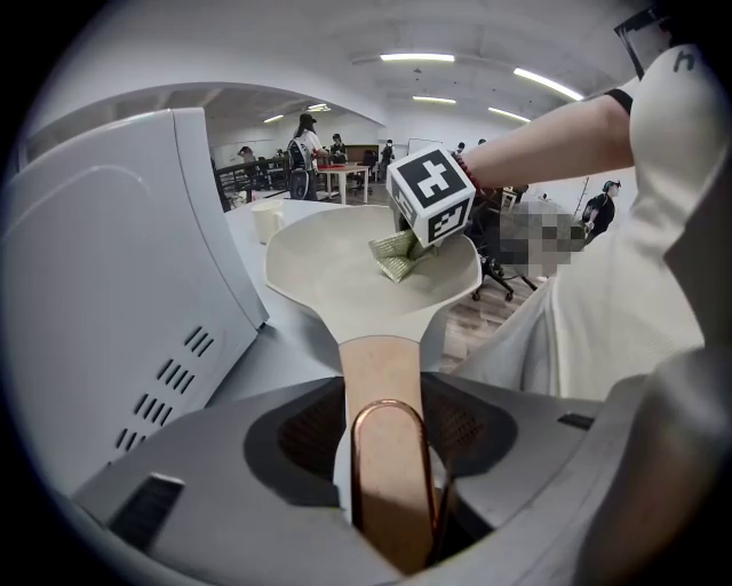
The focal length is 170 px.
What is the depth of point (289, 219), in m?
0.53
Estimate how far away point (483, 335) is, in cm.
131.8
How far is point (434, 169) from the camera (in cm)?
14.5
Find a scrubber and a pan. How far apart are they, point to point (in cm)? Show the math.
Scrubber: pixel (396, 252), depth ≈ 30.4 cm
Pan: pixel (325, 264), depth ≈ 32.6 cm
Gap in the image plane ≈ 13.6 cm
Depth gap = 32.6 - 30.4 = 2.2 cm
Total distance = √(gap in the image plane² + depth gap²) = √(13.6² + 2.2²) = 13.8 cm
